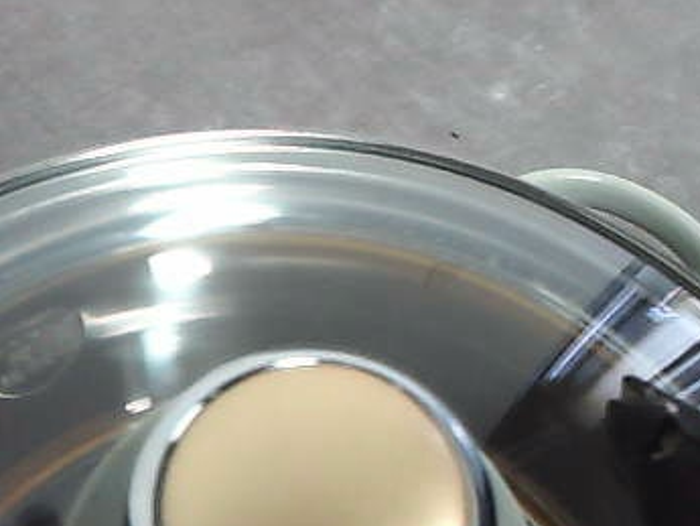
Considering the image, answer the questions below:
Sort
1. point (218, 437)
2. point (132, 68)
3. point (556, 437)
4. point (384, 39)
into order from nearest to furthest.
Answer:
point (218, 437)
point (556, 437)
point (132, 68)
point (384, 39)

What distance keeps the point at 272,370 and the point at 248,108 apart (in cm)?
31.7

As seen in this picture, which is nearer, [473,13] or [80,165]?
[80,165]

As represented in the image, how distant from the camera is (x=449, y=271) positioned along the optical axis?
224mm

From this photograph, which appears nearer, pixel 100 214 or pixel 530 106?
pixel 100 214

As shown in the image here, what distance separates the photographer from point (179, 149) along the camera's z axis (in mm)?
229

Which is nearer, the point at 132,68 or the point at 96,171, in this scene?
the point at 96,171

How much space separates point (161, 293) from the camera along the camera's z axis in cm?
21.9

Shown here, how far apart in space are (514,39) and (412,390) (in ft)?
1.259

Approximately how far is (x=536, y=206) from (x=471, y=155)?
0.679ft

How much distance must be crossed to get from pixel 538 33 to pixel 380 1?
86 mm

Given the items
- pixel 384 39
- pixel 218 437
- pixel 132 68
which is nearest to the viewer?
pixel 218 437

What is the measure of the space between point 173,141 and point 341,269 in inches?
2.14

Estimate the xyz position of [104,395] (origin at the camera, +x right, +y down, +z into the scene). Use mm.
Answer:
(-57, 31, 212)

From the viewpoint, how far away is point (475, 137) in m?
0.440

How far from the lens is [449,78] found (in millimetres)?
462

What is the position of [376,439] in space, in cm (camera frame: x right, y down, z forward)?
(0.4, 2.4, 12.9)

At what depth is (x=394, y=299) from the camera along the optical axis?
22.4 cm

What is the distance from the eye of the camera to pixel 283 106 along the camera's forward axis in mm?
438

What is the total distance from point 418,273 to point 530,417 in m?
0.042

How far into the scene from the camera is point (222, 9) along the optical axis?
0.479 m

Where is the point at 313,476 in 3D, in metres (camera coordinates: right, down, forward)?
(-0.005, 0.028, 0.124)

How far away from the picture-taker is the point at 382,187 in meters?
0.230
